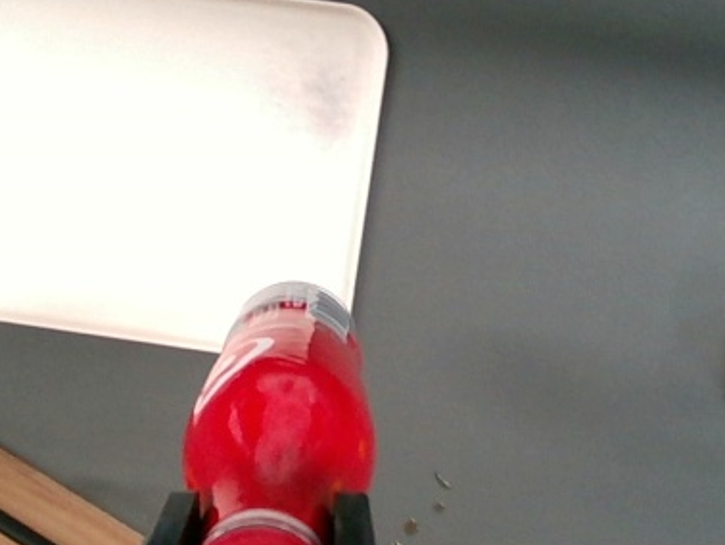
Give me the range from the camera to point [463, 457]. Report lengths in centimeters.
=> Point [463, 457] has a depth from the camera of 59.4 centimeters.
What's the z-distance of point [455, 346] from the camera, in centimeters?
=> Seen from the camera, point [455, 346] lies at a depth of 58.0 centimeters.
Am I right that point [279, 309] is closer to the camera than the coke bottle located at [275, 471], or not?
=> No.
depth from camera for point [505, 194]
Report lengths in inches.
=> The z-distance from the camera to point [505, 194] is 22.2 inches.
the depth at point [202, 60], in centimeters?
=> The distance from the camera to point [202, 60] is 54.0 centimeters.
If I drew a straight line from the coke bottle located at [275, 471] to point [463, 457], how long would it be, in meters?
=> A string stretched from the coke bottle located at [275, 471] to point [463, 457] would measure 0.463 meters.
